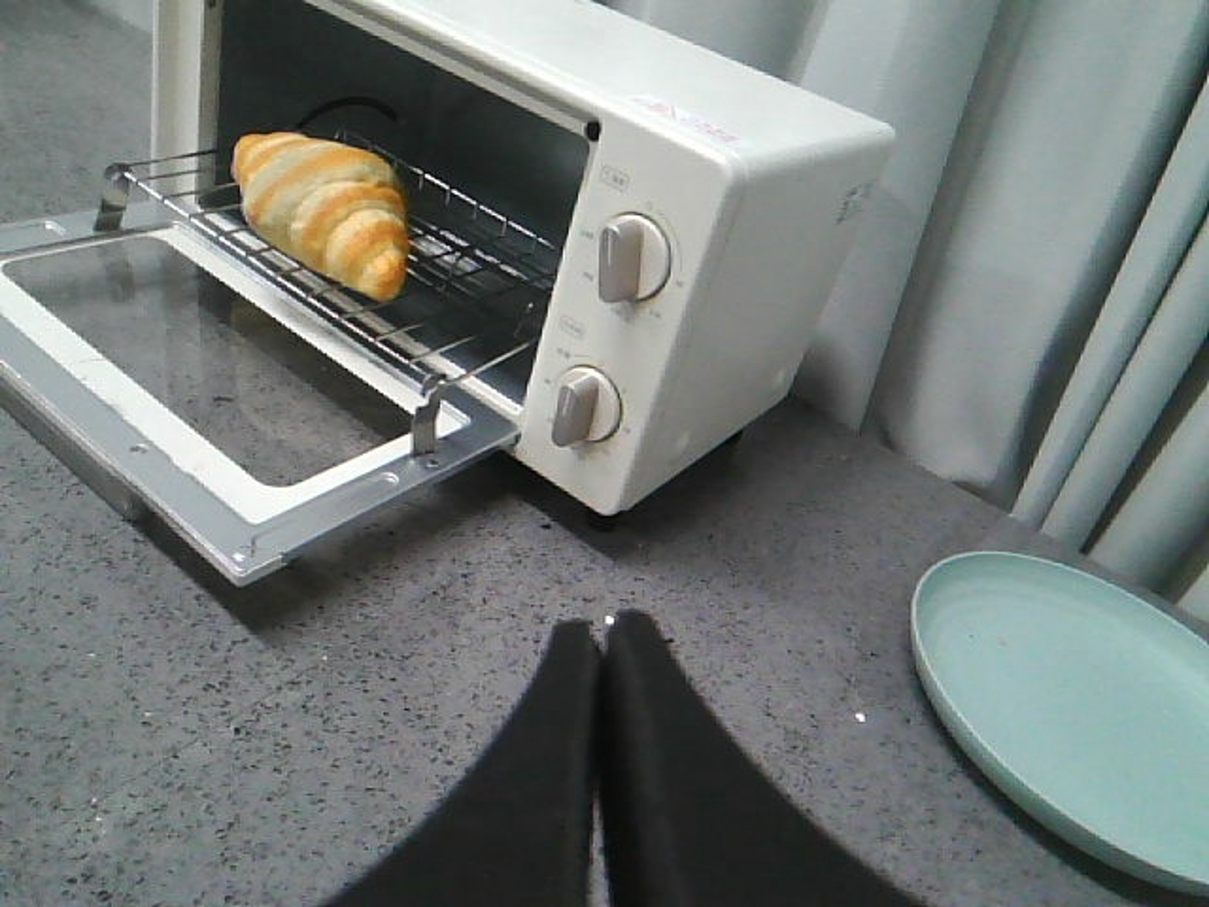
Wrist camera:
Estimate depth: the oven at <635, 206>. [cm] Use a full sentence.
The camera is separated from the oven at <635, 206> by 38.5 centimetres.
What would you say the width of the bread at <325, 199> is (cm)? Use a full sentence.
For the bread at <325, 199>, the width is 6.4 centimetres.
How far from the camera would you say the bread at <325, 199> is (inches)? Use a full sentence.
In this image, the depth of the bread at <325, 199> is roughly 18.1 inches.
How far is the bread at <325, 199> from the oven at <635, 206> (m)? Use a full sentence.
Measured point to point, the bread at <325, 199> and the oven at <635, 206> are 0.169 metres apart.
